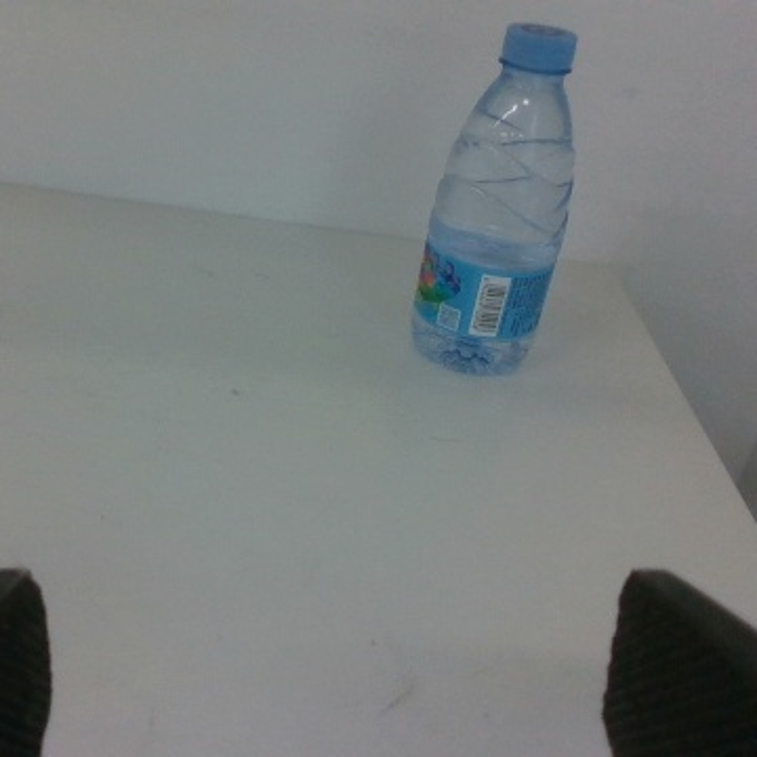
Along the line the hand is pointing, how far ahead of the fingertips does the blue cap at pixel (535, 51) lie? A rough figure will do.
Around 35 cm
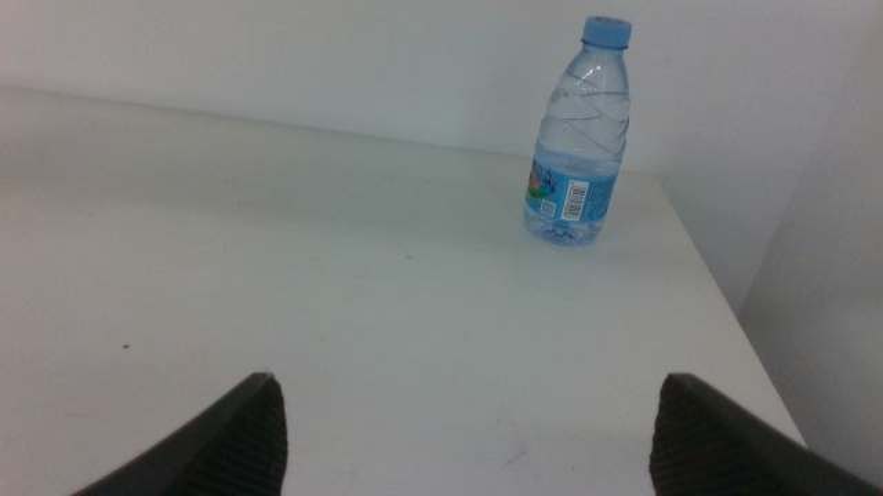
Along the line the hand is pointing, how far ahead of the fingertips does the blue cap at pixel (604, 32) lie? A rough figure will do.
Around 35 cm
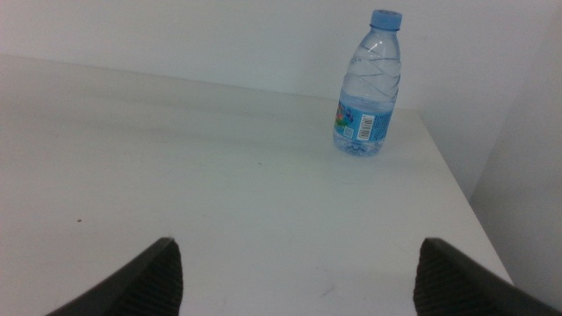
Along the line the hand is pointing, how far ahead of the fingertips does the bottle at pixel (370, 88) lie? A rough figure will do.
Around 35 cm
